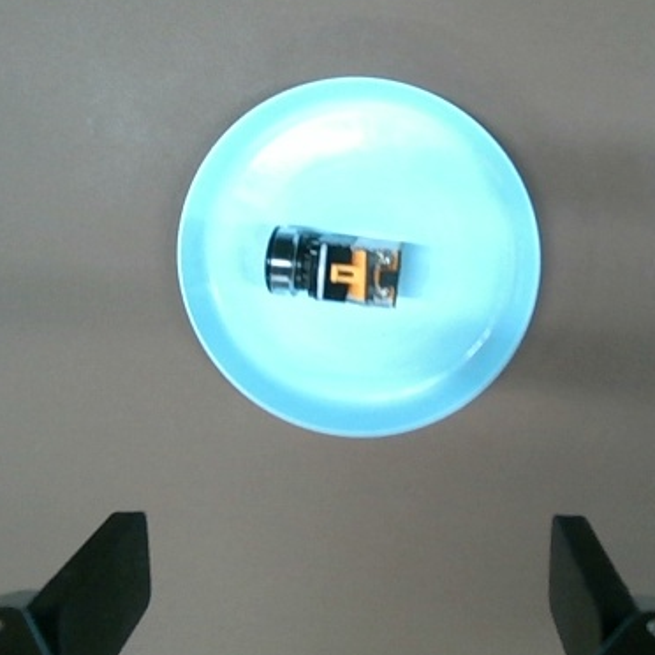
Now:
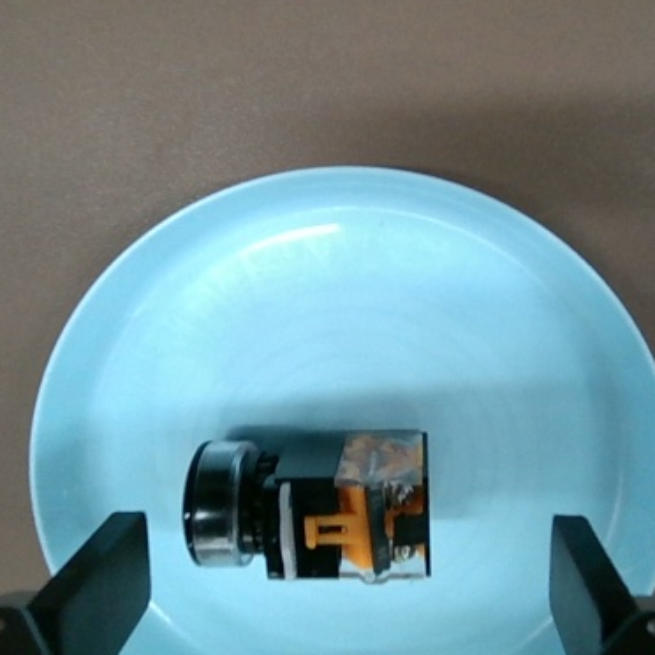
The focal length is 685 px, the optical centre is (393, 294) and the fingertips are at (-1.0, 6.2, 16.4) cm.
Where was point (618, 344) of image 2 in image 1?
[516, 201]
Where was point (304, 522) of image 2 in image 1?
[331, 267]
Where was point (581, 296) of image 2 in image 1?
[498, 171]
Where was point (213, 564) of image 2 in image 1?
[278, 291]
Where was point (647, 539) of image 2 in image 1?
[519, 313]
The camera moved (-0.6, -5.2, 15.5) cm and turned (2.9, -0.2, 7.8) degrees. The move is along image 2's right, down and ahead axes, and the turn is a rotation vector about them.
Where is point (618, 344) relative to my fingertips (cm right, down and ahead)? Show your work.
Match in image 1: (516, 201)
Lens distortion: small
With the camera's turn undone = (516, 201) rotated by (-2.9, 0.2, -7.8) degrees = (506, 220)
Shift in y = 220 - 344 = -124 px
Pixels from centre = 220 - 294 = -74 px
Depth = (focal length * move down - pixels from centre * move ahead) / shift = (685 * (-5.2) - (-74) * 15.5) / (-124) = (-3562 - (-1147)) / (-124) = -2415 / (-124) = 19.5 cm
Right of the camera = (x - centre x) * depth / focal length = (618 - 393) * 19.5 / 685 = 6.4 cm
Down from the camera = (y - centre y) * depth / focal length = (344 - 294) * 19.5 / 685 = 1.4 cm
Offset = (right, down, depth) - fingertips = (6.4, 1.4, 19.5) - (-1.0, 6.2, 16.4) = (7.4, -4.8, 3.1) cm
Between the fingers? no
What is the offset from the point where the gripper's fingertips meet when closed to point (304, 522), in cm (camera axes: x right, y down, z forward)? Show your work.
Match in image 1: (331, 267)
Lens distortion: small
With the camera's turn undone = (331, 267) rotated by (-2.9, 0.2, -7.8) degrees = (333, 310)
Shift in y = 310 - 522 = -212 px
Pixels from centre = 310 - 294 = 16 px
Depth = (focal length * move down - pixels from centre * move ahead) / shift = (685 * (-5.2) - 16 * 15.5) / (-212) = (-3562 - 248) / (-212) = -3810 / (-212) = 18.0 cm
Right of the camera = (x - centre x) * depth / focal length = (304 - 393) * 18.0 / 685 = -2.3 cm
Down from the camera = (y - centre y) * depth / focal length = (522 - 294) * 18.0 / 685 = 6.0 cm
Offset = (right, down, depth) - fingertips = (-2.3, 6.0, 18.0) - (-1.0, 6.2, 16.4) = (-1.3, -0.2, 1.6) cm
Between the fingers? no
